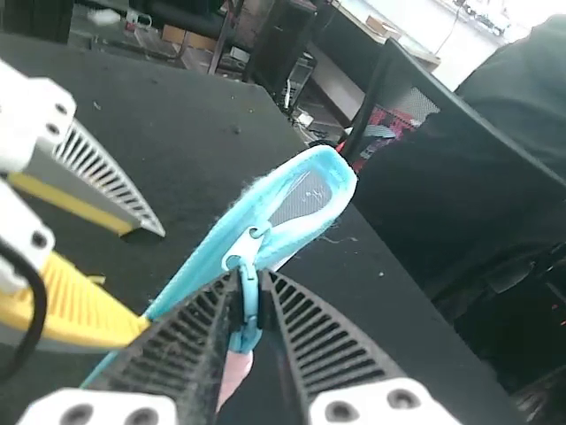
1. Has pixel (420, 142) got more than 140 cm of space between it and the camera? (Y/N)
N
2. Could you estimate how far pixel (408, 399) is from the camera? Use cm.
7.6 cm
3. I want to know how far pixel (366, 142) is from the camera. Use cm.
87.7 cm
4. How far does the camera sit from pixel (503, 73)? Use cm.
76.1 cm
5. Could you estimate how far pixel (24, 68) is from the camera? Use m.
0.486 m
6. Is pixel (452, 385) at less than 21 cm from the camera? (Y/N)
N
